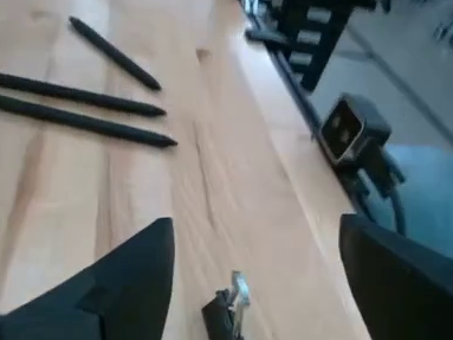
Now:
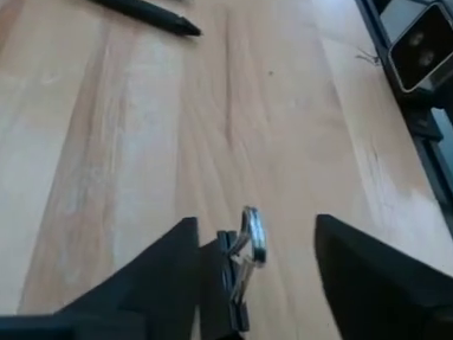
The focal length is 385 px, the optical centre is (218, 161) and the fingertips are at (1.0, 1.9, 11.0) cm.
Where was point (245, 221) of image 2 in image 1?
[234, 280]
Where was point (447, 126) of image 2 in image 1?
[370, 183]
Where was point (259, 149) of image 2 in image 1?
[235, 226]
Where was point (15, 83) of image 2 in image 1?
[50, 207]
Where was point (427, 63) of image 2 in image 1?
[346, 140]
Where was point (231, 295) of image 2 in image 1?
[232, 332]
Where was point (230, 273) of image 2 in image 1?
[229, 318]
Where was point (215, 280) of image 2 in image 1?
[220, 327]
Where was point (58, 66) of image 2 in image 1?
[78, 189]
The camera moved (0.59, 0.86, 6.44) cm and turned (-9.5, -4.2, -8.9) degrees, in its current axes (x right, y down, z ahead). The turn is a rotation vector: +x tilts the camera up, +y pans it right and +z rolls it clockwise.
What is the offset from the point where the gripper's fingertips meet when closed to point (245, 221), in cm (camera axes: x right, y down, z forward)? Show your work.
In image 1: (234, 280)
Lens distortion: small
Corrected for the turn = (234, 280) rotated by (9.5, 4.2, 8.9) degrees = (248, 217)
Disparity in y = 217 - 221 = -4 px, too small to triangulate
Estimated depth ≈ 9.8 cm
Right of the camera = (x - centre x) · depth / focal length = (245 - 218) · 9.8 / 385 = 0.7 cm
Down from the camera = (y - centre y) · depth / focal length = (221 - 161) · 9.8 / 385 = 1.5 cm
From the fingertips = (right, down, depth) - fingertips = (0.7, 1.5, 9.8) - (1.0, 1.9, 11.0) = (-0.3, -0.4, -1.2) cm
Would closing now pinch that exact spot? yes
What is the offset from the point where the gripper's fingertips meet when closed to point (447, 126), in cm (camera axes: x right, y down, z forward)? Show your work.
In image 1: (370, 183)
Lens distortion: small
Corrected for the turn = (370, 183) rotated by (9.5, 4.2, 8.9) degrees = (403, 145)
Disparity in x = 403 - 447 = -44 px
Pixels from centre = 403 - 218 = 185 px
Depth = (focal length · move right - pixels from centre · move ahead) / disparity = (385 · 0.59 - 185 · 6.44) / (-44) = (227.15 - 1191.4) / (-44) = -964.25 / (-44) = 21.9 cm
Right of the camera ≈ 13.2 cm
Down from the camera ≈ -2.0 cm
From the fingertips = (right, down, depth) - fingertips = (13.2, -2.0, 21.9) - (1.0, 1.9, 11.0) = (12.2, -3.9, 10.9) cm
Would closing now pinch that exact spot? no
